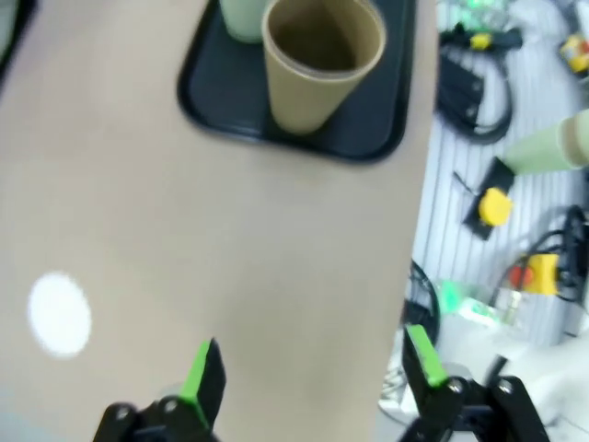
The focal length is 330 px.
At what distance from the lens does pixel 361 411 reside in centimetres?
36.2

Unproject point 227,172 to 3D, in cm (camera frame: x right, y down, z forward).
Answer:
(-7.3, -5.8, 35.3)

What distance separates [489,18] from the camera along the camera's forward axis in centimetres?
54.7

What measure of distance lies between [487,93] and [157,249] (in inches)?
24.85

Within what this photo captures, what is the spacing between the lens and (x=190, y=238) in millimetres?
348

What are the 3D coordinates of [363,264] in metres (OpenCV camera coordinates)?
(0.076, 0.043, 0.367)

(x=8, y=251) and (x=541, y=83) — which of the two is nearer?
(x=8, y=251)

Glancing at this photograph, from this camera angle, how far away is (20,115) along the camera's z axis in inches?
12.74

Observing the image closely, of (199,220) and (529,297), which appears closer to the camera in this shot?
(199,220)

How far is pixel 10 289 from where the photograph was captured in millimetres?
319

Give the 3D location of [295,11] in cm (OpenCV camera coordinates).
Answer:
(0.0, -16.7, 22.4)

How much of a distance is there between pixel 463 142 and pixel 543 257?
10.07 inches

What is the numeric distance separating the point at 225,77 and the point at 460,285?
48.5cm

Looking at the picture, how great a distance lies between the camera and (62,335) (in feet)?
1.070

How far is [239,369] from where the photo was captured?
0.350 meters

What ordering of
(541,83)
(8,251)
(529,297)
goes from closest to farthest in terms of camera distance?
(8,251)
(529,297)
(541,83)

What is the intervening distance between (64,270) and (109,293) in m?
0.066

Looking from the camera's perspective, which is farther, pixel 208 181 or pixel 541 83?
pixel 541 83

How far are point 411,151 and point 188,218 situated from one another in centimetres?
26.6

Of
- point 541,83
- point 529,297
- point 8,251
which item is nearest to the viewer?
point 8,251

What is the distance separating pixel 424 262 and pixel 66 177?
537mm

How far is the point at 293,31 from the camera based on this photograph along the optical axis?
0.256m

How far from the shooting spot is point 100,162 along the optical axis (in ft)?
1.107
